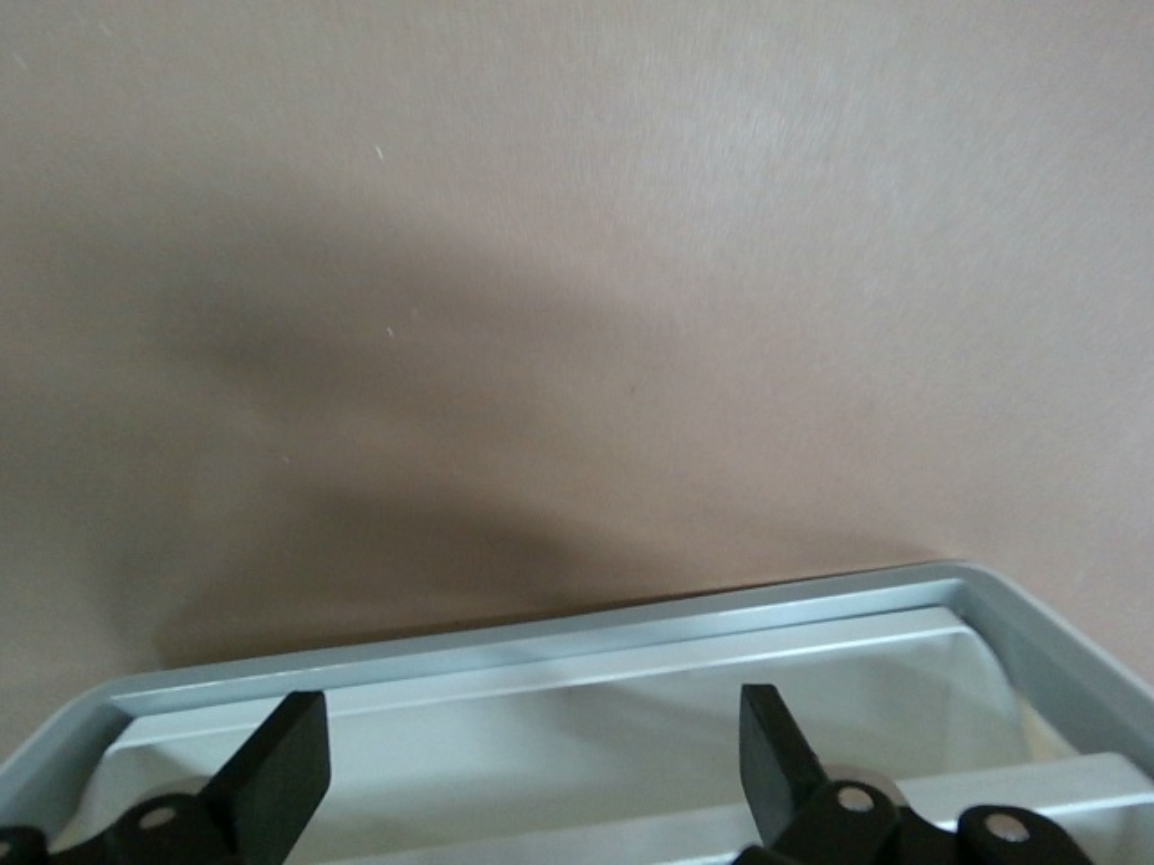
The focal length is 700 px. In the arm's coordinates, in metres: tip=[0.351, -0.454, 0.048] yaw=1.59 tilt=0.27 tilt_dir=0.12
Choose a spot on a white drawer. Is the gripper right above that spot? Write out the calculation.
White drawer: pixel (541, 635)
Spot straight below the gripper: (543, 576)
Error right in the picture ≈ -0.001 m
Error up in the picture ≈ -0.010 m
Picture right, in the arm's axes = (cos(yaw), sin(yaw)) = (cos(1.59), sin(1.59)) = (-0.019, 1.000)
Picture up, in the arm's axes = (-sin(yaw), cos(yaw)) = (-1.000, -0.019)
Move = error right × picture right + error up × picture up = -0.001 × (-0.019, 1.000) + (-0.010) × (-1.000, -0.019) = (0.010, -0.001) m
Goal = tip + move = (0.351, -0.454) + (0.010, -0.001) = (0.361, -0.455) m
Length of the move = √(0.010² + (-0.001)²) = 0.010 m
Lined up (within 0.02 m)? 0.010 < 0.02, so yes
